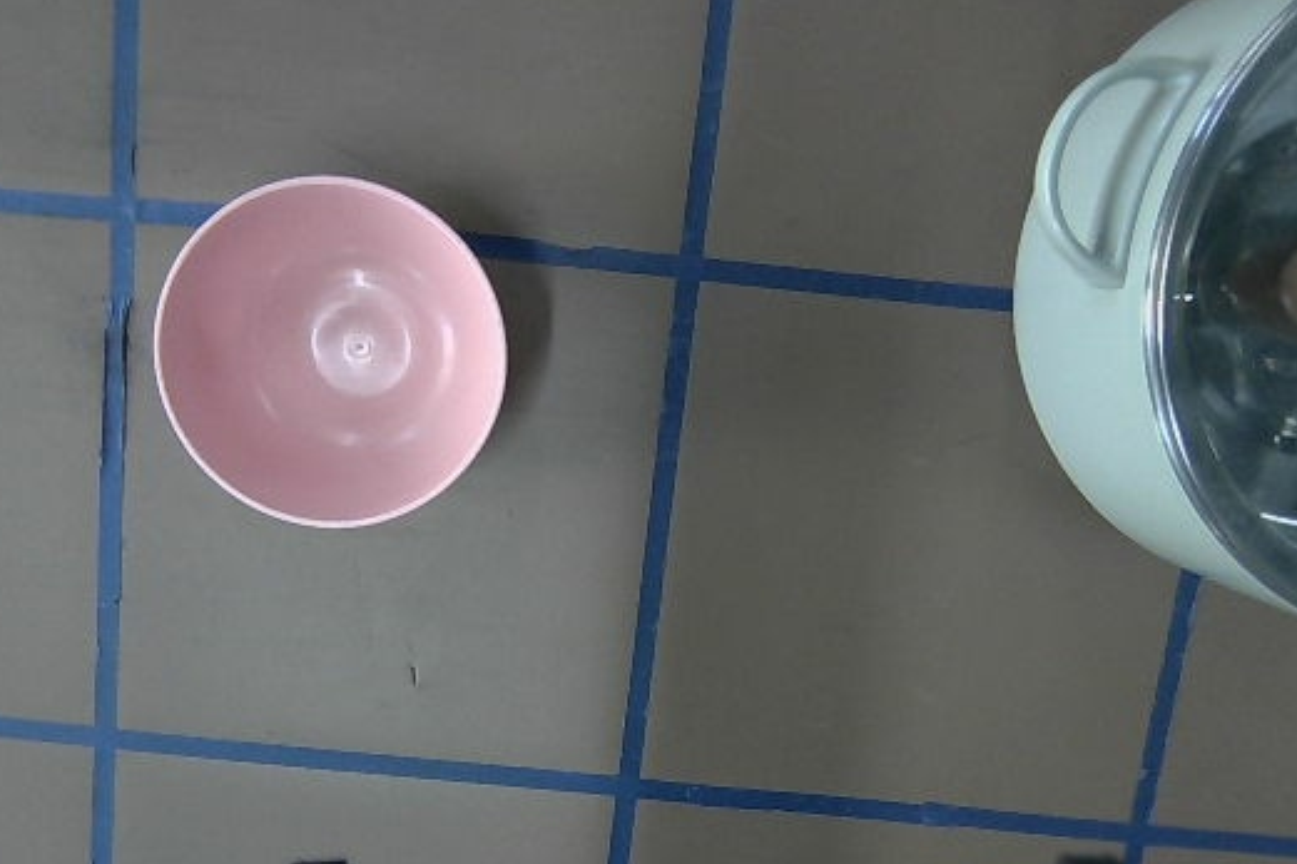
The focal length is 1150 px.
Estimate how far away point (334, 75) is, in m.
0.473
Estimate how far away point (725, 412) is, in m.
0.499
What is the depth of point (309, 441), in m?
0.482
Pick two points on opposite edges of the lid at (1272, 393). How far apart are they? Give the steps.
Physical span ≈ 18.3 cm
Edges: (1272, 26), (1272, 591)
Span in pixels = 591 − 26 = 565 px
